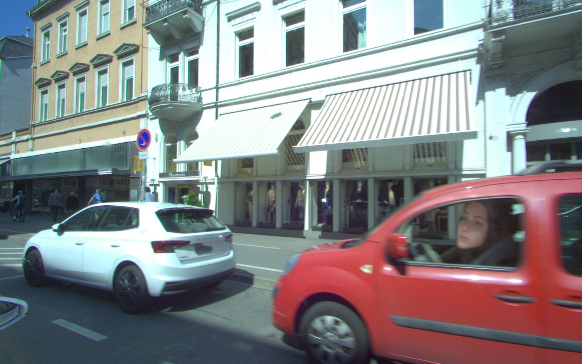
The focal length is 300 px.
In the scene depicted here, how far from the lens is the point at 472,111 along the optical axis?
7.04 metres

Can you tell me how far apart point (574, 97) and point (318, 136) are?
6906mm

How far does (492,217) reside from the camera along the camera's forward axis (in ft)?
11.4

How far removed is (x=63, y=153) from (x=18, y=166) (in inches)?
271

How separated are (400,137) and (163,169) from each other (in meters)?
12.2

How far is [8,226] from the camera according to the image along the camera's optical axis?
14.1m

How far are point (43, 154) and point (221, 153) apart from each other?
1920cm

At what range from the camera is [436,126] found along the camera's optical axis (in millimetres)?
6994

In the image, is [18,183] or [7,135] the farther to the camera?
[7,135]

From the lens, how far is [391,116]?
319 inches

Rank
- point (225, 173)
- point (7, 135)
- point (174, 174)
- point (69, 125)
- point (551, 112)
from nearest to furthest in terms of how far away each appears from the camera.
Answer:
1. point (551, 112)
2. point (225, 173)
3. point (174, 174)
4. point (69, 125)
5. point (7, 135)

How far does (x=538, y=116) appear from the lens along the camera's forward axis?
836 cm

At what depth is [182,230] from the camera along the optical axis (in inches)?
162

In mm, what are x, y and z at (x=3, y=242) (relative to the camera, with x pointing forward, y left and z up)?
(10134, 9798, -1788)

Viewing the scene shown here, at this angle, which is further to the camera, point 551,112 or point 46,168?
point 46,168

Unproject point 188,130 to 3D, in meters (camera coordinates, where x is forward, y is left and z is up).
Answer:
(14.28, 4.92, 2.64)

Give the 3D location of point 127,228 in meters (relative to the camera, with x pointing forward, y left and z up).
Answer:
(4.21, 2.32, -0.56)

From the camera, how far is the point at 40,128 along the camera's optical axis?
2224cm

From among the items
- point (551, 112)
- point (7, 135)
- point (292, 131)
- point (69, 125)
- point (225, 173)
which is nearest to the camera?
point (551, 112)

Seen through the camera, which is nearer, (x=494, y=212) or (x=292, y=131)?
(x=494, y=212)

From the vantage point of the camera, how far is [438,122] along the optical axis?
7.09m

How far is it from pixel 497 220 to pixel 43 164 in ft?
88.1

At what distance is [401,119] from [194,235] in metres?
6.04
